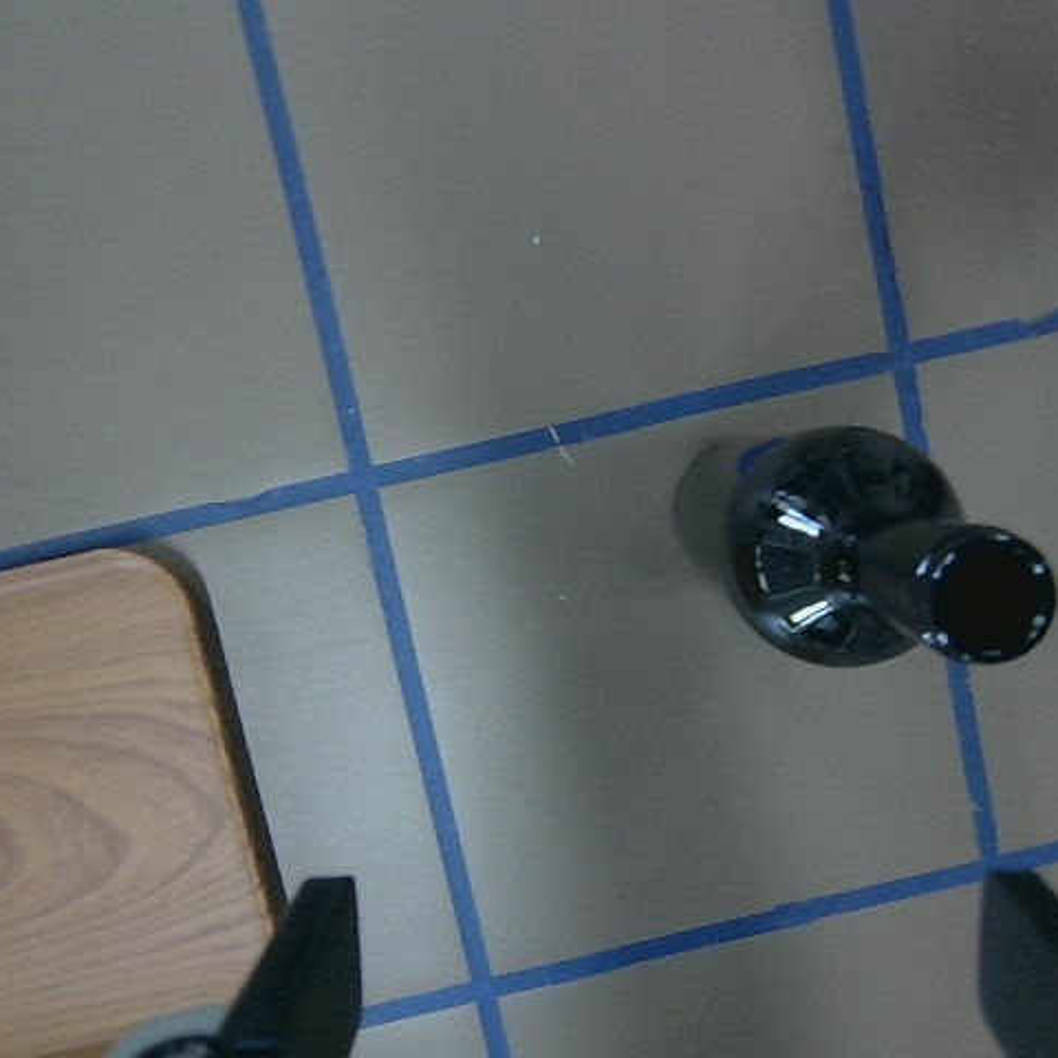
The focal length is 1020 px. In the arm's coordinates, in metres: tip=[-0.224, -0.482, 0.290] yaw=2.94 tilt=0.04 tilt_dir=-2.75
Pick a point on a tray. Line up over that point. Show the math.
Tray: pixel (27, 796)
Going straight down, the gripper lands at: (592, 606)
Gap right in the image ≈ -0.251 m
Gap up in the image ≈ -0.080 m
Image right, in the arm's axes = (cos(yaw), sin(yaw)) = (cos(2.94), sin(2.94)) = (-0.980, 0.200)
Image up, in the arm's axes = (-sin(yaw), cos(yaw)) = (-0.200, -0.980)
Move = gap right · image right + gap up · image up = -0.251 · (-0.980, 0.200) + (-0.080) · (-0.200, -0.980) = (0.262, 0.028) m
Target = tip + move = (-0.224, -0.482) + (0.262, 0.028) = (0.038, -0.454) m
Distance to move = √(0.262² + 0.028²) = 0.263 m
Already lined up (within 0.02 m)? 0.263 ≥ 0.02, so no
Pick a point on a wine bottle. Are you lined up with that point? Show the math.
Wine bottle: pixel (876, 578)
Going straight down, the gripper lands at: (592, 606)
Gap right in the image ≈ 0.060 m
Gap up in the image ≈ 0.039 m
Image right, in the arm's axes = (cos(yaw), sin(yaw)) = (cos(2.94), sin(2.94)) = (-0.980, 0.200)
Image up, in the arm's axes = (-sin(yaw), cos(yaw)) = (-0.200, -0.980)
Move = gap right · image right + gap up · image up = 0.060 · (-0.980, 0.200) + 0.039 · (-0.200, -0.980) = (-0.067, -0.026) m
Target = tip + move = (-0.224, -0.482) + (-0.067, -0.026) = (-0.291, -0.508) m
Distance to move = √((-0.067)² + (-0.026)²) = 0.072 m
Lined up (within 0.02 m)? 0.072 ≥ 0.02, so no
